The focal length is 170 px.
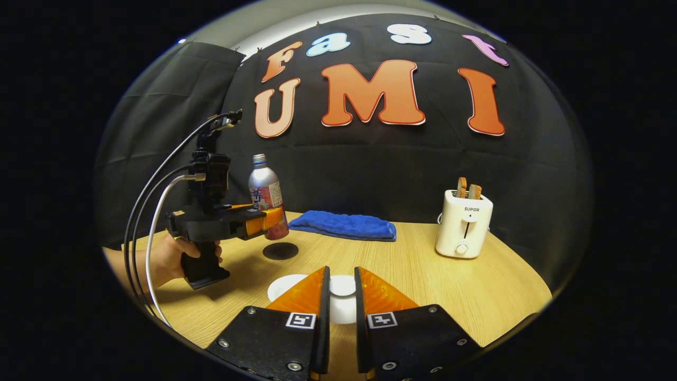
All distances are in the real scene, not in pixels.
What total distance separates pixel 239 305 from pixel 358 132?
64.4 centimetres

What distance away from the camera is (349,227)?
0.54 metres

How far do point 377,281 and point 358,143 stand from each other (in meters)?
0.54

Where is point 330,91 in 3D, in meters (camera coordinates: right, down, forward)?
(-0.039, -0.460, 0.549)

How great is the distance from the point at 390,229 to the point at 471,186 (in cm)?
29.3

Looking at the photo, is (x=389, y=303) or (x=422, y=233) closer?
(x=389, y=303)

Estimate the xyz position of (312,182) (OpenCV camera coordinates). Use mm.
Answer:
(-114, -57, 686)

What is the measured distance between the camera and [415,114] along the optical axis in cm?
45.8

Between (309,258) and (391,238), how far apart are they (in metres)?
0.25

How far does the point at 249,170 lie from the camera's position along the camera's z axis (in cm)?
78.2

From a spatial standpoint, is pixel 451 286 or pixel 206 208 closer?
pixel 206 208

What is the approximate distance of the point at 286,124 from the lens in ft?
2.14

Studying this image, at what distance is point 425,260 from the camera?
13.73 inches

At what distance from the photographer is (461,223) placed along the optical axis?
30.2cm

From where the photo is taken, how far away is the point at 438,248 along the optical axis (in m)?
0.36

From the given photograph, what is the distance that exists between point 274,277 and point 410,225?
1.668ft

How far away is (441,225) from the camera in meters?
0.37

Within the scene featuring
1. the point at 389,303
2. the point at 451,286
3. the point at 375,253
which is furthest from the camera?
the point at 375,253

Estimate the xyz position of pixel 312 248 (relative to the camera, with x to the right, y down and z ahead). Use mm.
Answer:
(-77, 168, 440)

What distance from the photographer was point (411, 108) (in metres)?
0.46

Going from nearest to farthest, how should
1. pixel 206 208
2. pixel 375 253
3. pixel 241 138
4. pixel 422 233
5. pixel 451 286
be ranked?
pixel 206 208 → pixel 451 286 → pixel 375 253 → pixel 422 233 → pixel 241 138

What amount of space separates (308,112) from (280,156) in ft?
0.82

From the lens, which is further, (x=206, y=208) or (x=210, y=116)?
(x=210, y=116)
